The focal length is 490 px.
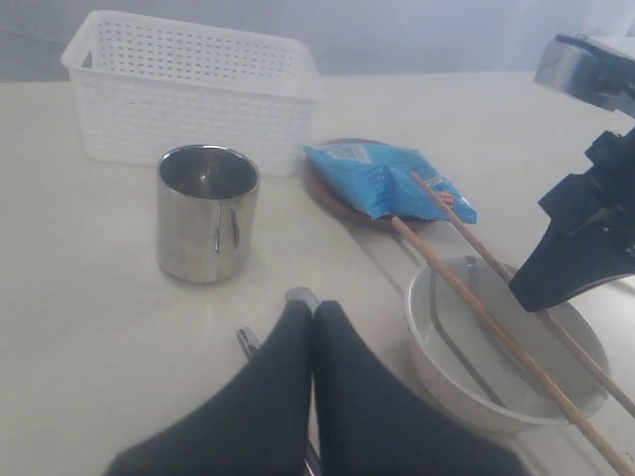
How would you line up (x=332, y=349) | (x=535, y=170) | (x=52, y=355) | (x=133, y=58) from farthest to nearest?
(x=535, y=170), (x=133, y=58), (x=52, y=355), (x=332, y=349)

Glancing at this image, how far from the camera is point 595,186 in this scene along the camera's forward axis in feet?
0.830

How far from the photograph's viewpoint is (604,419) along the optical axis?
0.335 metres

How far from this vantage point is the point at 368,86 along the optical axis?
0.767 m

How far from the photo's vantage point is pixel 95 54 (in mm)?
504

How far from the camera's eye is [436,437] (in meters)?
0.059

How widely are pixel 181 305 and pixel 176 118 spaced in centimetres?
18.1

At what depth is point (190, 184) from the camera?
356 millimetres

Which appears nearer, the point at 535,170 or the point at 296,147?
the point at 296,147

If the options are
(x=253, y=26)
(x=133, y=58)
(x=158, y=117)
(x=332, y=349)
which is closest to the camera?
(x=332, y=349)

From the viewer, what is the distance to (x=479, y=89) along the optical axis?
0.862 meters

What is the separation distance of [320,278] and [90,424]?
187mm

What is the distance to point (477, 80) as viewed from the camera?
35.33 inches

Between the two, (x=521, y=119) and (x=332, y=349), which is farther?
(x=521, y=119)

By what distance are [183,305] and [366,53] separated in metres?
0.681

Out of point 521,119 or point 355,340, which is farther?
point 521,119

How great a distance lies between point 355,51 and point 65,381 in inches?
29.25

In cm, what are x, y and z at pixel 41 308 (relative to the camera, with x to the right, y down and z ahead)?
(-17.7, 5.9, 31.7)

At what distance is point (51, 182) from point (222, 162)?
0.172m

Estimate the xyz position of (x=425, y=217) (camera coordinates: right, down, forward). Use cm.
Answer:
(9.8, 0.1, 44.0)

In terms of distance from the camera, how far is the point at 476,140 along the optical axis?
0.676 metres

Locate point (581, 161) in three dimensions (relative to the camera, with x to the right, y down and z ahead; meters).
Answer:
(0.369, -0.077, 0.684)
